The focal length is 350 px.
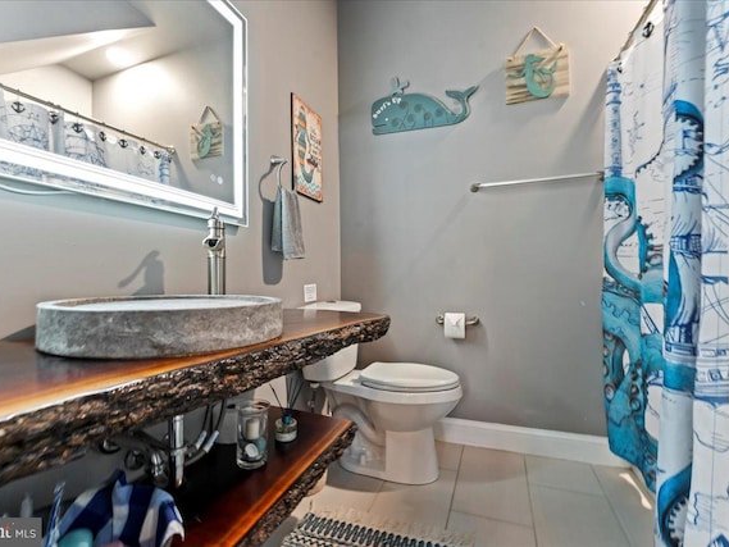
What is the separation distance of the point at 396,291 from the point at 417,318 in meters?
0.20

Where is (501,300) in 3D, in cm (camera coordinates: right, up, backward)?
(74, -15, -192)

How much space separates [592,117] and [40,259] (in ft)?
7.34

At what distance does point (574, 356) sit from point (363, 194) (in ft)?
4.81

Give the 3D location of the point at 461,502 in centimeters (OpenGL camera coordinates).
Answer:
(40, -94, -145)

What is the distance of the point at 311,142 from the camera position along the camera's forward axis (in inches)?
73.0

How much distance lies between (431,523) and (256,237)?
128 centimetres

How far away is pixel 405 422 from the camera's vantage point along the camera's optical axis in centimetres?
155

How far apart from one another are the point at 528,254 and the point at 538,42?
3.65ft

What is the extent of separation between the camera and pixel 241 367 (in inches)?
22.8

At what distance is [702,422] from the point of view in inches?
29.6

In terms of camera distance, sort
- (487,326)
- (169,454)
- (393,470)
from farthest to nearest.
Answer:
(487,326) > (393,470) > (169,454)

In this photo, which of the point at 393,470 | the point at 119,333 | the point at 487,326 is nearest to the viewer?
the point at 119,333

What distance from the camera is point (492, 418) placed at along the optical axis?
6.33 feet

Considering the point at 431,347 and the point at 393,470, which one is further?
the point at 431,347

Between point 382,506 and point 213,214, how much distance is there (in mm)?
1298

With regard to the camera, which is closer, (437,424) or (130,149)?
(130,149)

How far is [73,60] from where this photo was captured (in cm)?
80

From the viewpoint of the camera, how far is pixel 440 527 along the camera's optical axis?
1309 millimetres

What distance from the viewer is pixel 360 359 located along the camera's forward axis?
217 centimetres

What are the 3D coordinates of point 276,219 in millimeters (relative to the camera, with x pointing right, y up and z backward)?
(-369, 224, -1465)

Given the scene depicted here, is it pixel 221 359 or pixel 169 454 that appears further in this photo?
pixel 169 454

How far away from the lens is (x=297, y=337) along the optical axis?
72cm
